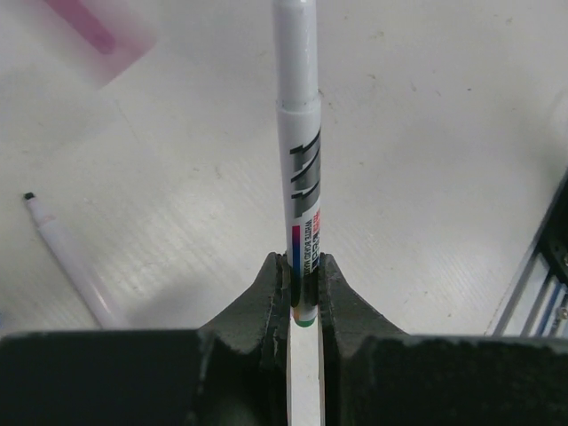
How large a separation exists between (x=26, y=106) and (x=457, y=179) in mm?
294

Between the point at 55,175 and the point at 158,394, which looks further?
the point at 55,175

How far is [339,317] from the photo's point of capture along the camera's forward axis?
86mm

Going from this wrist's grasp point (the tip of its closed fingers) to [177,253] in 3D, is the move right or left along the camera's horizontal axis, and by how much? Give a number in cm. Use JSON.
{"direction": "left", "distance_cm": 6.3}

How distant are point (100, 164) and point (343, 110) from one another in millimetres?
159

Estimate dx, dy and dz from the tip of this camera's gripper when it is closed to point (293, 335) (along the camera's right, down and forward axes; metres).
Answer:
(-0.004, 0.051, 0.072)

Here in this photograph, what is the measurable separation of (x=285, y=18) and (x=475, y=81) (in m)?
0.345

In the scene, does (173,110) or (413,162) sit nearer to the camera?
(173,110)

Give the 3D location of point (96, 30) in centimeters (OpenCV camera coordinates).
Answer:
(-9.5, -9.2, 20.1)

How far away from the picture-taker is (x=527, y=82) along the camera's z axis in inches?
15.66

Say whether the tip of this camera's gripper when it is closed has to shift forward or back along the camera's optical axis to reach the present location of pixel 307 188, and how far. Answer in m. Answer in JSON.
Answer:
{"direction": "back", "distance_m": 0.050}

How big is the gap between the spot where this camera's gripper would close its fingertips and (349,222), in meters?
0.110

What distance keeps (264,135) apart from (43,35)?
0.387 feet

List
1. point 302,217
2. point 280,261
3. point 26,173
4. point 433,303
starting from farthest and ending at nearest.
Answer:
point 433,303
point 26,173
point 280,261
point 302,217

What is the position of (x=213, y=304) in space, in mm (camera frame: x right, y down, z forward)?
(-36, 48, 203)

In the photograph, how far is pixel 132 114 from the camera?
7.94 inches

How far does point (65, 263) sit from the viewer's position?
0.571 ft

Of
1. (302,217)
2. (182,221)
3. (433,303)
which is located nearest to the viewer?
(302,217)

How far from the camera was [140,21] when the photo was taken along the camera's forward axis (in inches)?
8.36

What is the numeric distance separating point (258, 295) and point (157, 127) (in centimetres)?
13.9

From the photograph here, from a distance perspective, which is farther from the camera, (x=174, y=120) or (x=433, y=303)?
(x=433, y=303)

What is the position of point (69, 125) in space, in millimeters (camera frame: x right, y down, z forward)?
(-100, -41, 188)

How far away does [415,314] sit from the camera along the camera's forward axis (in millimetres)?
266

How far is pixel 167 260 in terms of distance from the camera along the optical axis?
196mm

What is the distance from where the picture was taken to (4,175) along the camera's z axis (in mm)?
173

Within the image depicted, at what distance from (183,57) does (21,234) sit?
12.2cm

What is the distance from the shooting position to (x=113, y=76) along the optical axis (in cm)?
20.1
